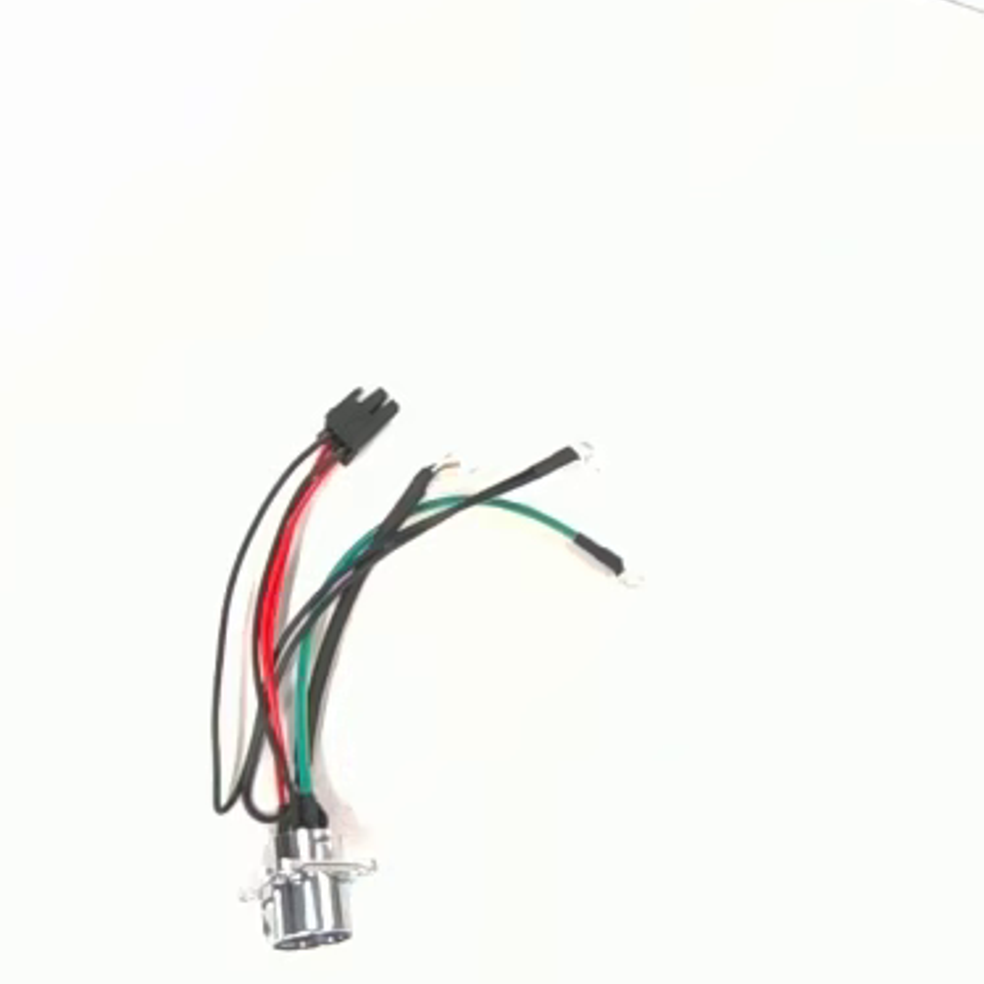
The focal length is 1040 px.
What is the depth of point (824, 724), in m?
0.344
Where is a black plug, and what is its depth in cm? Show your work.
Pixel: (359, 419)
Edges: (332, 443), (386, 389)
Size in pixels = sqrt((386 - 332)**2 + (443 - 389)**2) = 76 px
Physical size ~ 2.6 cm
Distance = focal length * physical size / size in pixels = 1040 * 2.6 / 76 = 35.6 cm
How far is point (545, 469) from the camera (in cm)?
34.4
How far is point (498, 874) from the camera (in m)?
0.320
